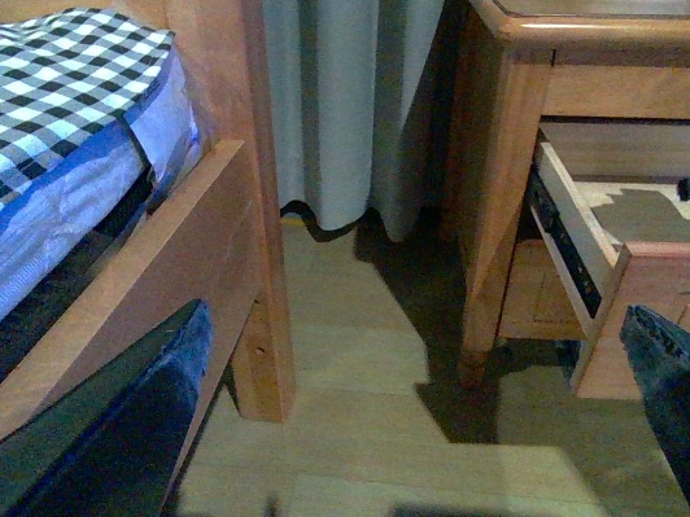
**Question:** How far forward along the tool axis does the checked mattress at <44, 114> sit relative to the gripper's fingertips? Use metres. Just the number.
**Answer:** 0.178

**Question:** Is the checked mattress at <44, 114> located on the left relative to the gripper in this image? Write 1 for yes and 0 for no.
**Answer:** 1

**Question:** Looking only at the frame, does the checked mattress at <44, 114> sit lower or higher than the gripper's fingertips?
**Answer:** higher

